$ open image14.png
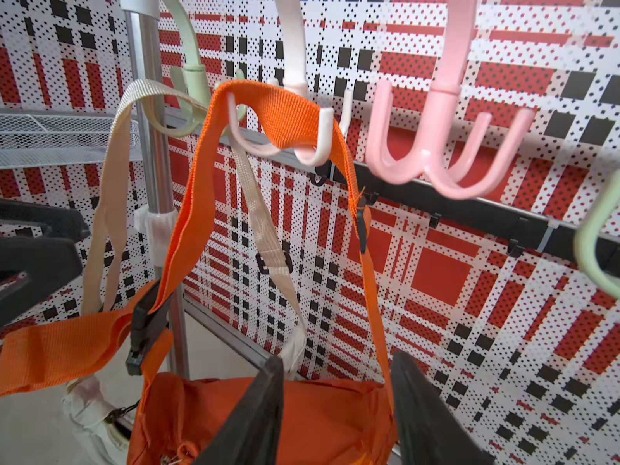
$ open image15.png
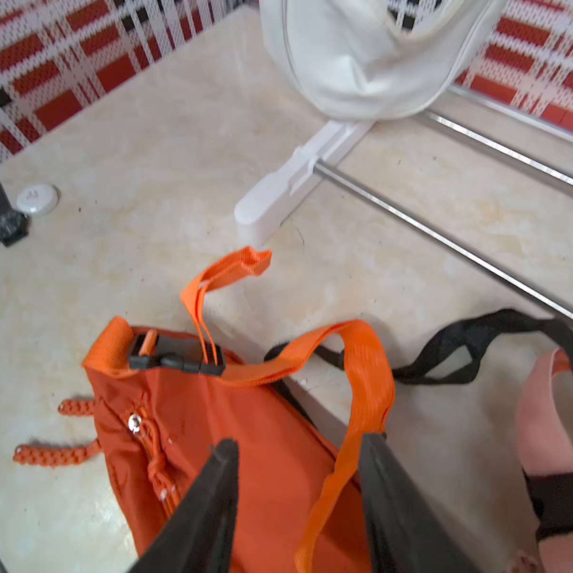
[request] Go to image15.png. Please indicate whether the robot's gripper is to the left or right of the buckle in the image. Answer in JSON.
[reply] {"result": "left"}
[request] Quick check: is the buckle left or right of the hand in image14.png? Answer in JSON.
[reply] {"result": "left"}
